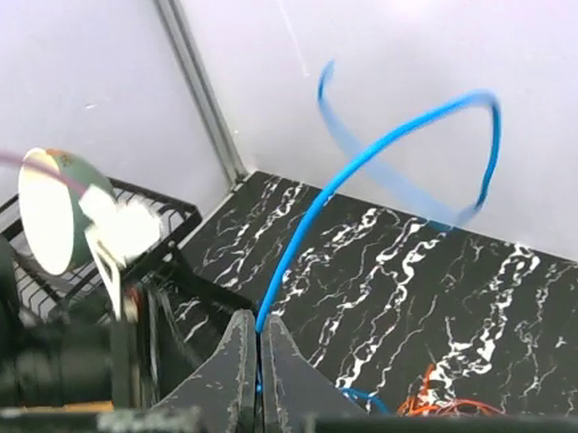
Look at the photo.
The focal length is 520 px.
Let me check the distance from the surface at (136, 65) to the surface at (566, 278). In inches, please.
27 in.

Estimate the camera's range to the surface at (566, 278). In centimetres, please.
69 cm.

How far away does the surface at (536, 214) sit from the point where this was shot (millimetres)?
700 mm.

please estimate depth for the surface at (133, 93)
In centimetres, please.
83 cm.

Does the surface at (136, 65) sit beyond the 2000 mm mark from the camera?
No.

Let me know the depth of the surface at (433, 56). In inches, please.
25 in.

